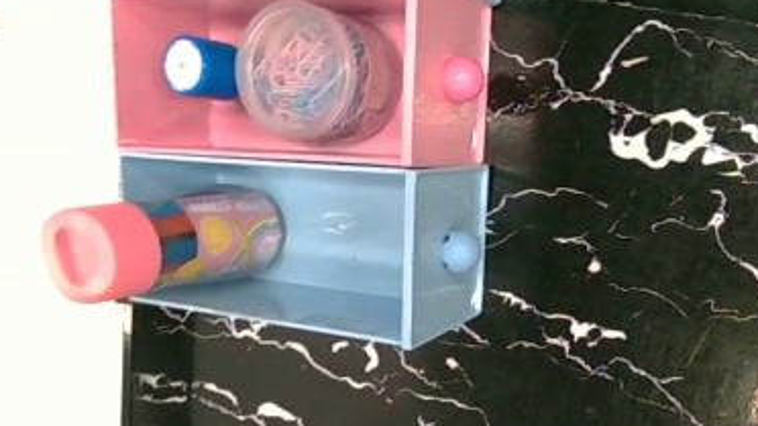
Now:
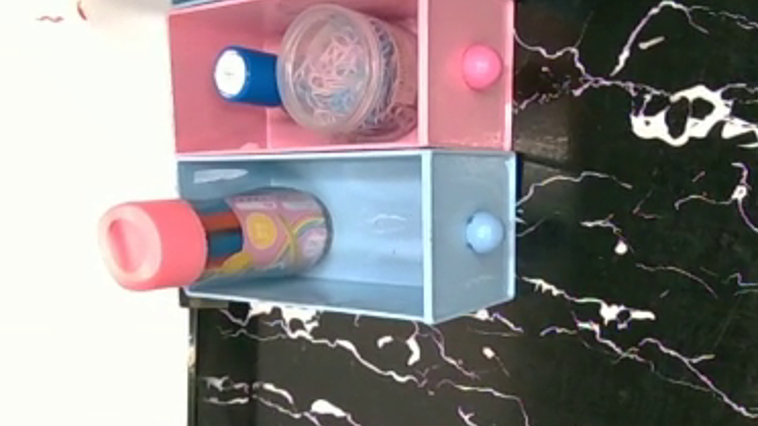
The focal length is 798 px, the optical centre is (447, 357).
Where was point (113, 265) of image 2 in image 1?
[59, 277]
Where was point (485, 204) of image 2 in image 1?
[460, 219]
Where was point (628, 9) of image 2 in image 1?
[612, 24]
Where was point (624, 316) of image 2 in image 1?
[595, 335]
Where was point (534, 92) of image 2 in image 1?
[509, 101]
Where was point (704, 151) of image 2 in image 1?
[683, 176]
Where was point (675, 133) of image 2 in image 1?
[655, 155]
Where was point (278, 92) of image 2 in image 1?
[236, 88]
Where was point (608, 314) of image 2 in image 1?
[578, 332]
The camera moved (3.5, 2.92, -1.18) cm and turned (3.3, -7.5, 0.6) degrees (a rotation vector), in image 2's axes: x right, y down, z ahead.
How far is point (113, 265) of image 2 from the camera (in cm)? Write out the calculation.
Same point in image 1: (59, 277)
Lens distortion: small
Corrected for the turn = (59, 277) rotated by (-3.3, 7.5, -0.6) degrees = (182, 330)
Disparity in x = 182 − 113 = 69 px
Pixels from centre = 182 − 447 = -265 px
Depth = (focal length × move right − pixels from centre × move ahead) / disparity = (798 × 3.5 − (-265) × (-1.18)) / 69 = (2793 − 312.7) / 69 = 2480.3 / 69 = 35.9 cm
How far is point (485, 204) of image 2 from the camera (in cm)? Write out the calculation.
Same point in image 1: (460, 219)
Lens distortion: small
Corrected for the turn = (460, 219) rotated by (-3.3, 7.5, -0.6) degrees = (564, 264)
Disparity in x = 564 − 485 = 79 px
Pixels from centre = 564 − 447 = 117 px
Depth = (focal length × move right − pixels from centre × move ahead) / disparity = (798 × 3.5 − 117 × (-1.18)) / 79 = (2793 − (-138.06)) / 79 = 2931.06 / 79 = 37.1 cm
